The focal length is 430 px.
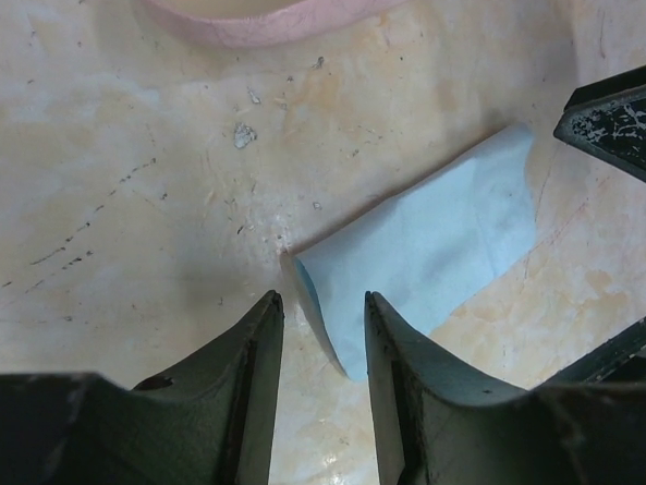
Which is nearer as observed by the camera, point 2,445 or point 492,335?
point 2,445

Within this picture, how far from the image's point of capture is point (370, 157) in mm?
181

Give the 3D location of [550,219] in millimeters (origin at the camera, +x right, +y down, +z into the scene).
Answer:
(130, -13, 241)

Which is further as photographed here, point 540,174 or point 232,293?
point 540,174

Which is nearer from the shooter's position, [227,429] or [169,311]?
[227,429]

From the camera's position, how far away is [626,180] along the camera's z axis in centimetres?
27.6

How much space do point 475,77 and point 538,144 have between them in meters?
0.06

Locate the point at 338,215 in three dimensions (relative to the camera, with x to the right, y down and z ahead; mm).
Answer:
(6, -11, 175)

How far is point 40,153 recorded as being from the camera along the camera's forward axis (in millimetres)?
126

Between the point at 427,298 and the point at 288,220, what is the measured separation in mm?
80

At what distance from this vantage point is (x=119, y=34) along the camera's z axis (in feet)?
0.44

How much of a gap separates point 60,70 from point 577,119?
18.5 cm

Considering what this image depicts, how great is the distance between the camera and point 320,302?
0.17 m

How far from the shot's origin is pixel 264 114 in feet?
0.52

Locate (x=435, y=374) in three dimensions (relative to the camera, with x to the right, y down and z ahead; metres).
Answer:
(0.021, 0.024, 0.078)

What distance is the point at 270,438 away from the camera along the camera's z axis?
0.12 m

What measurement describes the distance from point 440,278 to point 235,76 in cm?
12.7

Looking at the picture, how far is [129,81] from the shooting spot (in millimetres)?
136

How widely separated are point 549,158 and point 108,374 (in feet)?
0.78

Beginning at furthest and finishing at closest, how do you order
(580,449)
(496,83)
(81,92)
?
(496,83), (81,92), (580,449)

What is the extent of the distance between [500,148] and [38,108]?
0.629ft

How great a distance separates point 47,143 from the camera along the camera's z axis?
0.414ft

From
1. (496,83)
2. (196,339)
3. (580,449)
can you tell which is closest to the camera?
(580,449)
